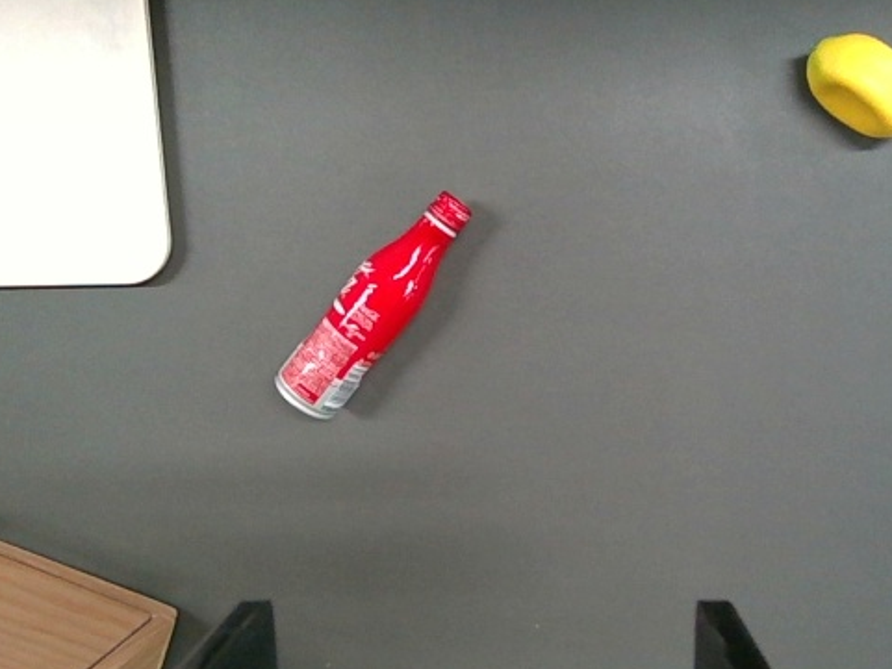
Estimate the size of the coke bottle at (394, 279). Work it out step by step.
Real size ≈ 19.0 cm
Opposite edges: (296, 408), (458, 198)
Apparent size = √((458 - 296)² + (408 - 198)²) = 265 px
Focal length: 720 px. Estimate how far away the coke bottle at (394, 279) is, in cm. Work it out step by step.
Depth = focal length × real size / apparent size = 720 × 19.0 / 265 = 51.6 cm
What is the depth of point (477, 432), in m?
0.560
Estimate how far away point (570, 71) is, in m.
0.518
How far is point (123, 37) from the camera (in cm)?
53.0
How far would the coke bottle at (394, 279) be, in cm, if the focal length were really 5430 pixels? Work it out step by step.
Depth = focal length × real size / apparent size = 5430 × 19.0 / 265 = 389.3 cm
